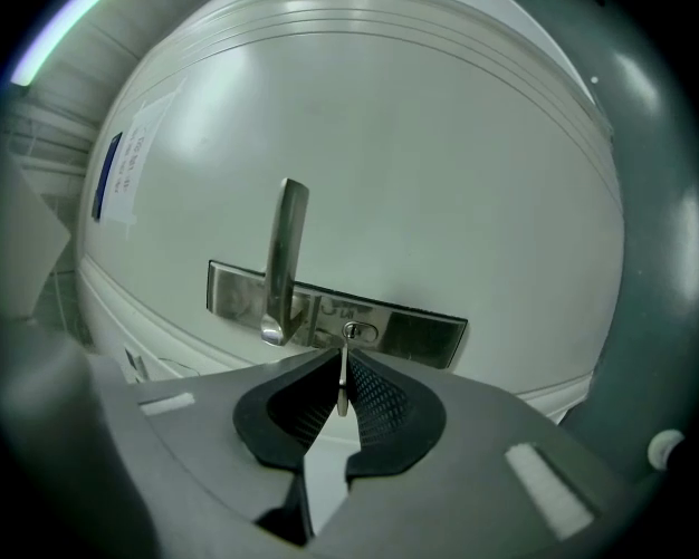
Q: Estimate the camera's range to the lock plate seen at (421, 333). A rough figure will do. Tell me briefly.
A: Roughly 16 centimeters from the viewpoint.
Q: Report the depth value at the keyhole seen at (356, 333). A rough figure will do. Tell me briefly.
A: 17 centimeters from the camera.
Q: Give an estimate of the distance between the lock plate seen at (421, 333) and the keyhole seen at (356, 333). A rough figure will do. Tell me briefly.
A: Approximately 7 centimeters.
Q: Is the gap between the camera and point (291, 260) smaller than 6.3 centimeters? (Y/N)
A: N
Q: Estimate the distance between the camera and the door seen at (415, 158). A rough figure will do. Answer in a sentence.
A: Its depth is about 15 centimeters.
Q: How far away does point (370, 270) sit from the point where this was shot? A rough figure will do. Tell me briefly.
A: Around 16 centimeters.
Q: depth from camera for point (356, 174)
A rough figure will do. Tell me briefly.
A: Approximately 15 centimeters.
Q: camera to point (425, 189) distance pls
A rough figure will do. Tell me briefly.
A: Close to 15 centimeters.
